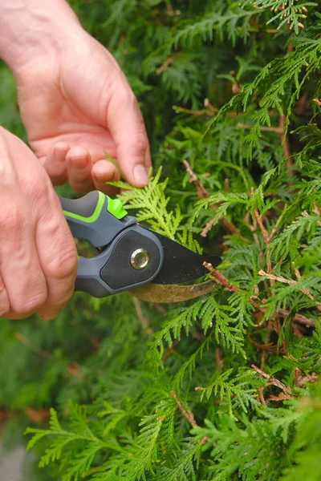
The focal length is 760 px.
**Question:** Looking at this photo, what's the depth of the surface at (168, 273), in centimeters? Just the number.
**Answer:** 52.7

**Question:** Can you estimate how far the surface at (168, 273) is from the pruning shears located at (132, 255), in centimeters? Just the number.
**Answer:** 2.8

**Question:** What's the 3D distance the surface at (156, 291) to the surface at (46, 94), in centimeters? Just the number.
**Answer:** 21.5

**Question:** What distance is the pruning shears located at (132, 255) from the camera at, in centimeters? Just the number.
**Answer:** 52.4

**Question:** Quick one: depth of the surface at (156, 291), in centimeters? Just the number.
**Answer:** 53.5

**Question:** Please report the distance between the lens and the surface at (18, 292). (Unit: centimeters) Just the number.
**Answer:** 51.7

